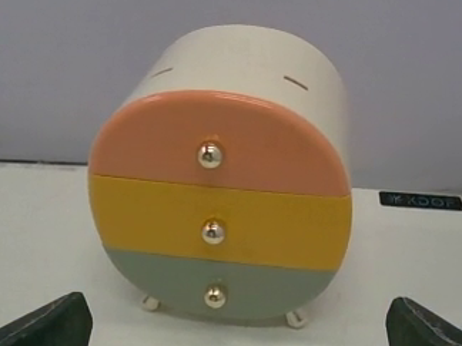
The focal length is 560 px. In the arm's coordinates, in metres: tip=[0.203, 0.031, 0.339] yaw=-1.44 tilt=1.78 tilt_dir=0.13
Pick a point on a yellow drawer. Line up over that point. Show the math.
Yellow drawer: at (274, 229)
Where the gripper would land: below the picture
Offset right in the picture: about 0.017 m
Offset up in the picture: about 0.270 m
Picture right, in the arm's axes = (cos(yaw), sin(yaw)) = (cos(-1.44), sin(-1.44)) = (0.130, -0.991)
Picture up, in the arm's axes = (-sin(yaw), cos(yaw)) = (0.991, 0.130)
Move = offset right * picture right + offset up * picture up = 0.017 * (0.130, -0.991) + 0.270 * (0.991, 0.130) = (0.270, 0.018) m
New position = tip + move = (0.203, 0.031) + (0.270, 0.018) = (0.473, 0.049) m
Length of the move = sqrt(0.270^2 + 0.018^2) = 0.271 m
Lined up already (within 0.02 m)? 0.271 >= 0.02, so no
